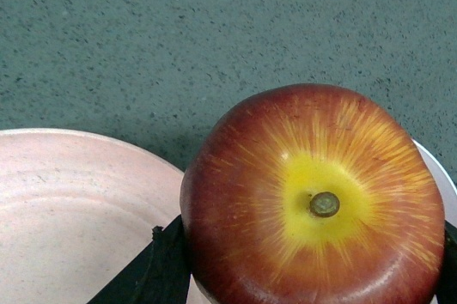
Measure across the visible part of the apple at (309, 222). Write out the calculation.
Real span ≈ 6.6 cm
Endpoints: (185, 238), (443, 205)
Span in the image = √((443 - 185)² + (238 - 205)²) = 260 px
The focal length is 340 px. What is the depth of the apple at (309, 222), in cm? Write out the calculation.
Depth = focal length × real span / span in the image = 340 × 6.6 / 260 = 8.6 cm
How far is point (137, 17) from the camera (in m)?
0.237
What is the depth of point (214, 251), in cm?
8.2
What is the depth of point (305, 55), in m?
0.261
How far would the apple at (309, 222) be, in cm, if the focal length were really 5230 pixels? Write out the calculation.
Depth = focal length × real span / span in the image = 5230 × 6.6 / 260 = 132.8 cm
